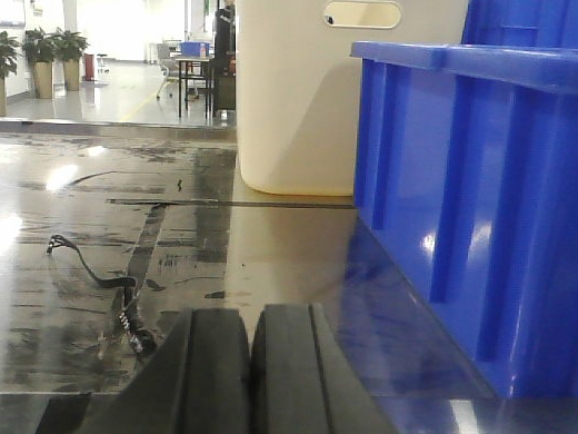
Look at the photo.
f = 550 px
the thin black strap seen at (102, 285) z-depth: 37.5 cm.
the point at (446, 175) z-depth: 32.5 cm.
the point at (366, 10) z-depth: 54.5 cm.
the point at (21, 257) z-depth: 41.0 cm.
